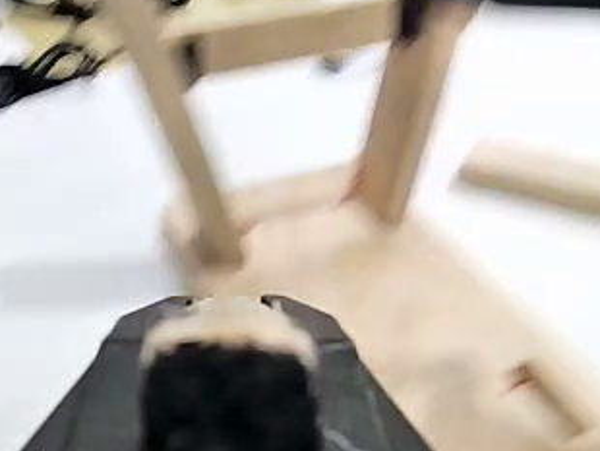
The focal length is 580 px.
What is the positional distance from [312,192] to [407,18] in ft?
0.370

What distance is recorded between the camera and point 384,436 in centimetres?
6.6

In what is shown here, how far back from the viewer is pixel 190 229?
326 millimetres

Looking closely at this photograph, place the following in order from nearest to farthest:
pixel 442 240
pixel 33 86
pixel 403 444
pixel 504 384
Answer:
pixel 403 444
pixel 504 384
pixel 442 240
pixel 33 86

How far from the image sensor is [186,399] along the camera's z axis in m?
0.062

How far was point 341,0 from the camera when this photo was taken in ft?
0.891

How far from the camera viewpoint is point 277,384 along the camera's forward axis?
0.214 ft

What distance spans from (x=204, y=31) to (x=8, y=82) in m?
0.317

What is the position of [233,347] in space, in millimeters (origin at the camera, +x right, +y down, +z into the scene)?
(-8, 14, 68)

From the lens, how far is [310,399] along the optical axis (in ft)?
0.216

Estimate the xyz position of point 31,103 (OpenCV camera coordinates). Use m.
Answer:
(-0.226, -0.103, 0.487)

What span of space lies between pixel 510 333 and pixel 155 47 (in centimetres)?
20.1

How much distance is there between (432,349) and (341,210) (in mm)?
108

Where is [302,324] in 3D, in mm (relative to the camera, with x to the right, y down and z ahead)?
(0, 14, 81)

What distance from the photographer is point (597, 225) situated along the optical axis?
1.289 ft

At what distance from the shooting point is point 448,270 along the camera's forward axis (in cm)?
31.5

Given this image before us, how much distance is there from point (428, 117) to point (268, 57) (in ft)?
0.295

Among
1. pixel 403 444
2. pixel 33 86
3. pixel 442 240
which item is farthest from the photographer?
pixel 33 86

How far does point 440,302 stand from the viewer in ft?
0.968

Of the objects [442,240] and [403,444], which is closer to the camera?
[403,444]

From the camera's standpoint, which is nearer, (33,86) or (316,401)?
(316,401)

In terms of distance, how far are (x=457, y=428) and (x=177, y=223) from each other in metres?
0.185
